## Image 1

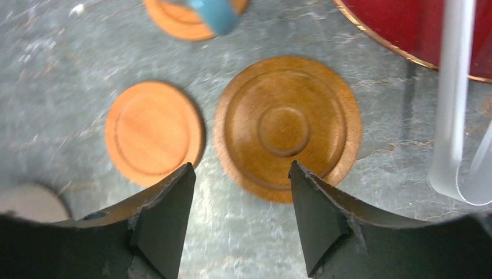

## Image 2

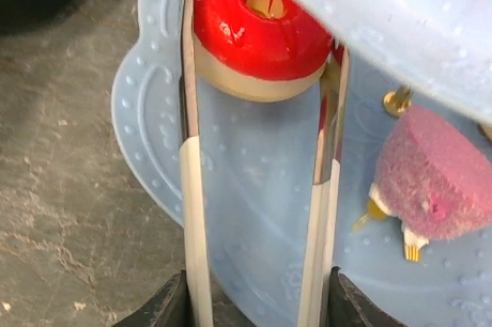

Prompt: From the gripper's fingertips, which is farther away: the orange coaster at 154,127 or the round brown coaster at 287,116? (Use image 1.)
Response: the orange coaster

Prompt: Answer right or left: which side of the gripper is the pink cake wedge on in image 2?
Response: right

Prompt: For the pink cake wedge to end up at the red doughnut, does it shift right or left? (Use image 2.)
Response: left

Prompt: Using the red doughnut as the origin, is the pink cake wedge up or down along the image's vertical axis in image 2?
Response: down

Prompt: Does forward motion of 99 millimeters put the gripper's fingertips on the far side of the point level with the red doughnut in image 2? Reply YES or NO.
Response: YES

